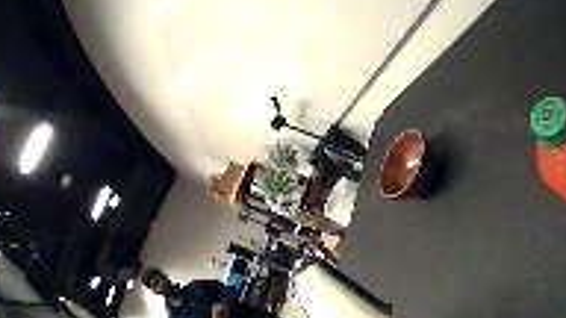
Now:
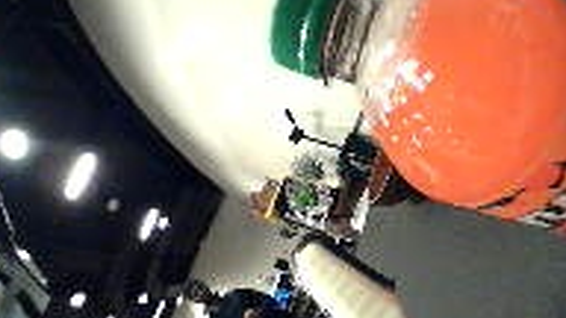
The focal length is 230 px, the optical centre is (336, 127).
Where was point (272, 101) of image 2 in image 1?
[256, 85]
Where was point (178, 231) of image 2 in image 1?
[130, 210]
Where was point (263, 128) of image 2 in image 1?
[239, 110]
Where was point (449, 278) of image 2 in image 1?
[474, 255]
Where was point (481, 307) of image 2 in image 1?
[508, 271]
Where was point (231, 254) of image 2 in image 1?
[182, 236]
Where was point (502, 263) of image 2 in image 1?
[521, 240]
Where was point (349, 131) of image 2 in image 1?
[331, 122]
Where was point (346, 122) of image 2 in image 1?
[329, 112]
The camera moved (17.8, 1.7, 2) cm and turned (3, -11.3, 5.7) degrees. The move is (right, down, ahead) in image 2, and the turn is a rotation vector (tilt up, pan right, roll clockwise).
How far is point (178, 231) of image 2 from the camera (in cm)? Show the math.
In image 1: (130, 210)
Lens distortion: too large to triangulate
Depth ≈ 404.0 cm
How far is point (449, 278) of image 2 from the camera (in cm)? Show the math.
In image 1: (474, 255)
Lens distortion: too large to triangulate
Depth ≈ 24.6 cm
